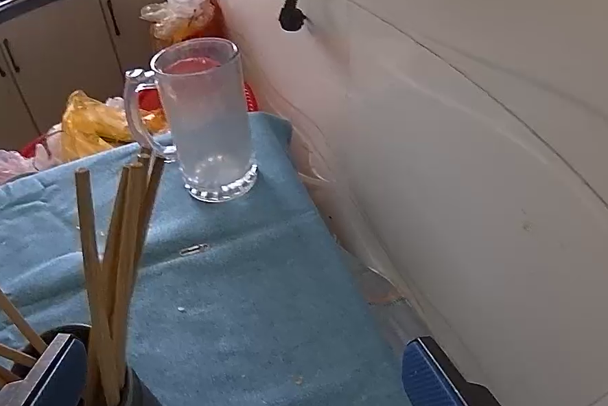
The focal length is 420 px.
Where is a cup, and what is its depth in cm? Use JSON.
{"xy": [196, 76], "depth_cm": 34.1}
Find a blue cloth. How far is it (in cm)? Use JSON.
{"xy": [272, 371], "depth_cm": 30.8}
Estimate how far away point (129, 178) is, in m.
0.154
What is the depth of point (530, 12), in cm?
19.7
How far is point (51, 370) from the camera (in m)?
0.092
